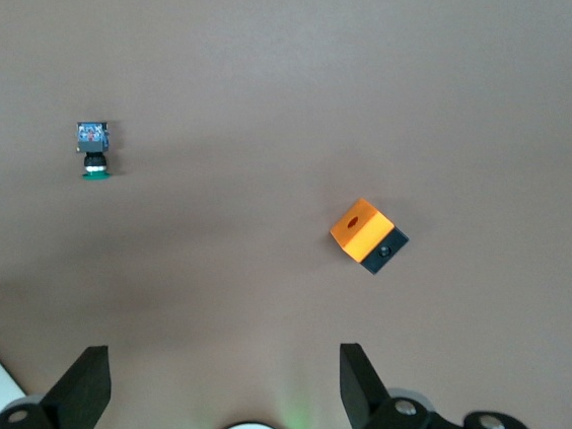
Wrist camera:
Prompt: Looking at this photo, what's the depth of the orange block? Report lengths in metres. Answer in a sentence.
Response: The distance between the lens and the orange block is 0.539m.

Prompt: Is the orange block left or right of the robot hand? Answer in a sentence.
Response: The lateral correction needed for the orange block is to the right.

